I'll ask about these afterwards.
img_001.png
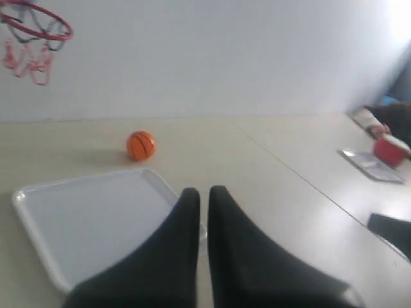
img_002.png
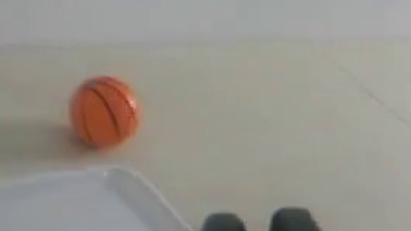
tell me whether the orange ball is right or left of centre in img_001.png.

left

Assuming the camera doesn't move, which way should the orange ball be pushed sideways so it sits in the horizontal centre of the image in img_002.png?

right

